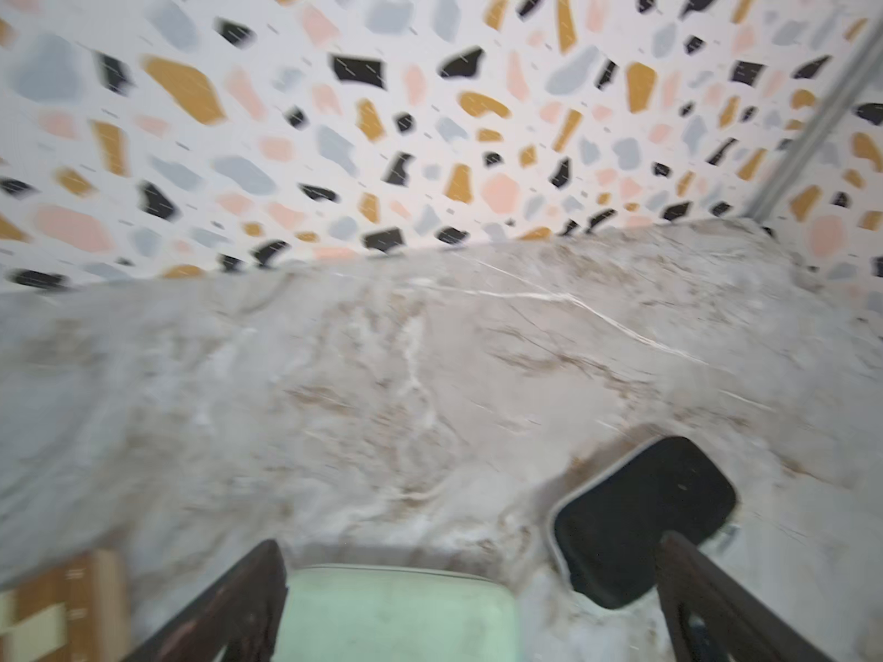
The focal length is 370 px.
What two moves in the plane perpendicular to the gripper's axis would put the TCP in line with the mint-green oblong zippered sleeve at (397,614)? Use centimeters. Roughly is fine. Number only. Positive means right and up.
[-5, -18]
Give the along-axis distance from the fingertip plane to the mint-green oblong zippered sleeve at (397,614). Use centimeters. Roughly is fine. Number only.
9
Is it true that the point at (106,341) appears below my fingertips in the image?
no
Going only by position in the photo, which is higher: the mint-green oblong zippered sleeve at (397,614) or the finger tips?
the finger tips
